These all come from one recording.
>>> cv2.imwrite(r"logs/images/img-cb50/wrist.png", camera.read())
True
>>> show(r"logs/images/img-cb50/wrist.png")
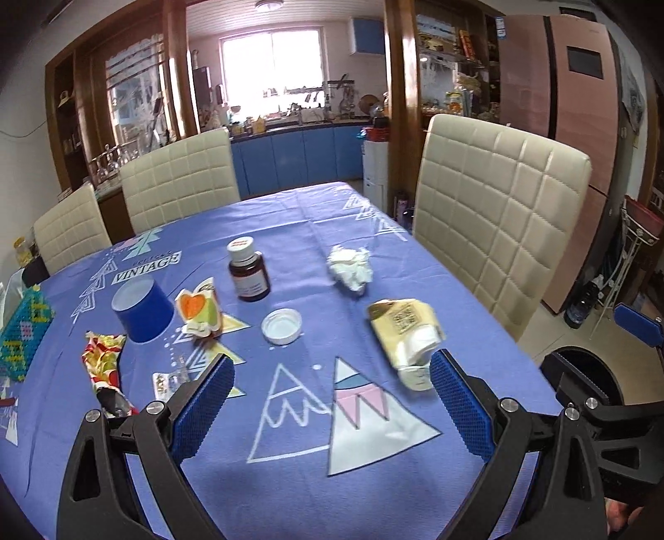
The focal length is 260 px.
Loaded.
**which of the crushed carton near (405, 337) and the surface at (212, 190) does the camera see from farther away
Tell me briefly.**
The farther one is the surface at (212, 190).

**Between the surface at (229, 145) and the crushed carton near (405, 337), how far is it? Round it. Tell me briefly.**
About 72 centimetres, straight-line.

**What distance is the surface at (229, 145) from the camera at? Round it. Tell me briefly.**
It's roughly 63 centimetres from the lens.

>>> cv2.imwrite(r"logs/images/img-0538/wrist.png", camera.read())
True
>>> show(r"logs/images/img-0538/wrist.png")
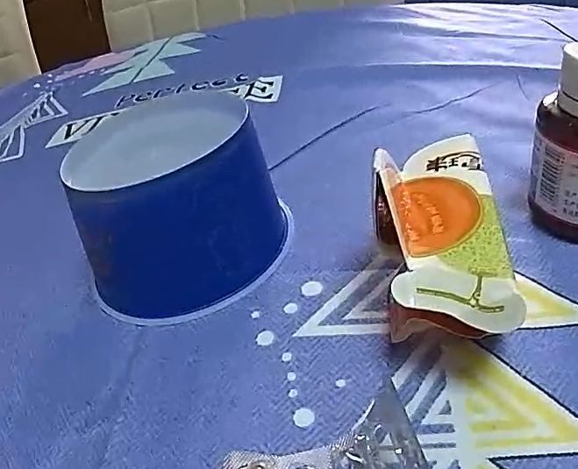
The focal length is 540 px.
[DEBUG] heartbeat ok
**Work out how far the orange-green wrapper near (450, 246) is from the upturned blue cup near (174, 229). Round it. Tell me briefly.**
Estimated: 9 centimetres.

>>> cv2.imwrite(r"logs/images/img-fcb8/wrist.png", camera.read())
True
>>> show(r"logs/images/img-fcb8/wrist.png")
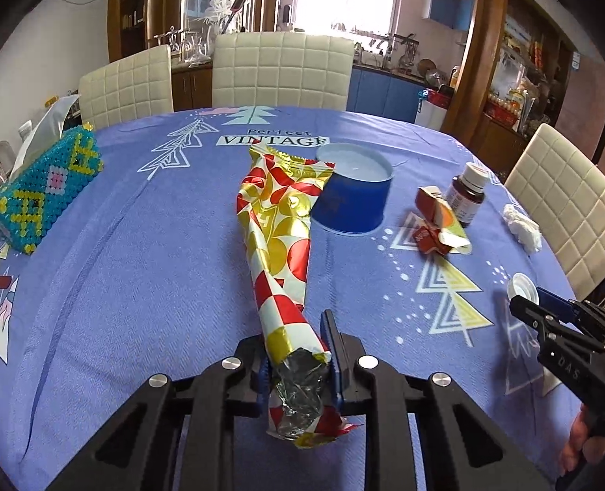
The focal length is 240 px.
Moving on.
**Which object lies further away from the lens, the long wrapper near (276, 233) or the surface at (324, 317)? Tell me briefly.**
The long wrapper near (276, 233) is further.

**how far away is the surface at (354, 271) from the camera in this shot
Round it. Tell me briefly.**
Roughly 18 centimetres from the viewpoint.

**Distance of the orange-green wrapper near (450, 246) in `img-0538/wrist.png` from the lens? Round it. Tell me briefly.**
Around 14 centimetres.

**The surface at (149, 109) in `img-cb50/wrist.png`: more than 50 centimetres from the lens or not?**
yes

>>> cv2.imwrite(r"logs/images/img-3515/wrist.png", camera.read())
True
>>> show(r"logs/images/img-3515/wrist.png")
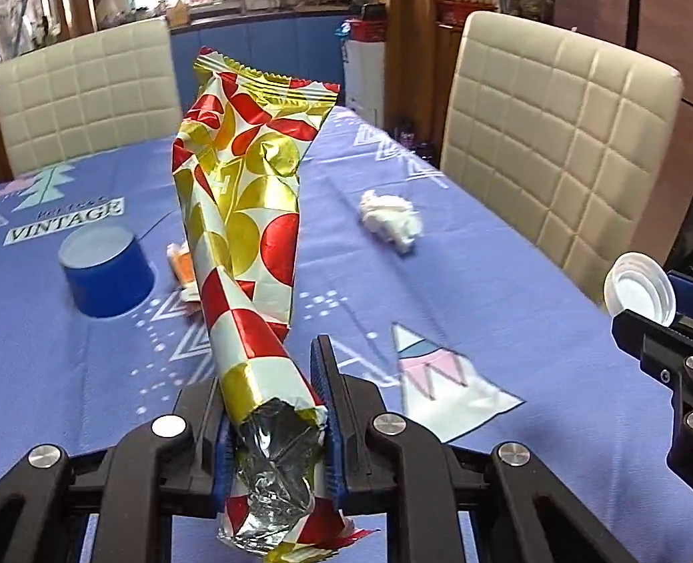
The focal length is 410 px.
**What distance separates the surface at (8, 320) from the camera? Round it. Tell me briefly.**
About 28 centimetres from the camera.

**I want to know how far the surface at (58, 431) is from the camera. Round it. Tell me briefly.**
22 centimetres.

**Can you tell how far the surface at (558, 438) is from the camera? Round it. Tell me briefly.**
Looks like 23 centimetres.

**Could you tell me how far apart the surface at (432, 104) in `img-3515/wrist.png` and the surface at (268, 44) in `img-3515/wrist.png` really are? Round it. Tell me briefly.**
166 centimetres

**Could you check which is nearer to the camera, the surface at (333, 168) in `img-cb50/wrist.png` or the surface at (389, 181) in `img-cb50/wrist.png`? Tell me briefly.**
Should be the surface at (389, 181) in `img-cb50/wrist.png`.

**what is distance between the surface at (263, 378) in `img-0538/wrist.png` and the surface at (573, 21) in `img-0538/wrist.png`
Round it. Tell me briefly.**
Close to 44 centimetres.

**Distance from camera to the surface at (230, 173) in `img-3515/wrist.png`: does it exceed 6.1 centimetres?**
yes

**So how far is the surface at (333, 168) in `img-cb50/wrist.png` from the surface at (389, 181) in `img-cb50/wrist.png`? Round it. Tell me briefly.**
Around 130 centimetres.

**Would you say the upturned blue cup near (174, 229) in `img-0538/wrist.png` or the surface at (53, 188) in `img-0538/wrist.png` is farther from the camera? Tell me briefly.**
That's the surface at (53, 188) in `img-0538/wrist.png`.

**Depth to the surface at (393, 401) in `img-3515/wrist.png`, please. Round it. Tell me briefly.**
Estimated at 26 centimetres.

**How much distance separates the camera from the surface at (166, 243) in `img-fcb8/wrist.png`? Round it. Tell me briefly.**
Depth: 19 centimetres.

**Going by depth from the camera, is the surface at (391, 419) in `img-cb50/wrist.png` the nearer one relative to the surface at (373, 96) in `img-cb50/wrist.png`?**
yes

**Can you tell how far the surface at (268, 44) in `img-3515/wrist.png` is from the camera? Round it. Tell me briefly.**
About 274 centimetres from the camera.

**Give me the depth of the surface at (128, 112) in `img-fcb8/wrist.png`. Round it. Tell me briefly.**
It's 56 centimetres away.

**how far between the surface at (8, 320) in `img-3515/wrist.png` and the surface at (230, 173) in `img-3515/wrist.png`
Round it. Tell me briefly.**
roughly 31 centimetres

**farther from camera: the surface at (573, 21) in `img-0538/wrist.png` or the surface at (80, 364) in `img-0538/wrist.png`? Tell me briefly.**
My answer is the surface at (573, 21) in `img-0538/wrist.png`.

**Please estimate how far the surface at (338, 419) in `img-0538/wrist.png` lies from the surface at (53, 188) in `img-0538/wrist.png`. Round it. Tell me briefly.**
24 centimetres or so.

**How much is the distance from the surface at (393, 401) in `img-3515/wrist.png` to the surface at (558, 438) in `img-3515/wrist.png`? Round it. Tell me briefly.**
roughly 12 centimetres

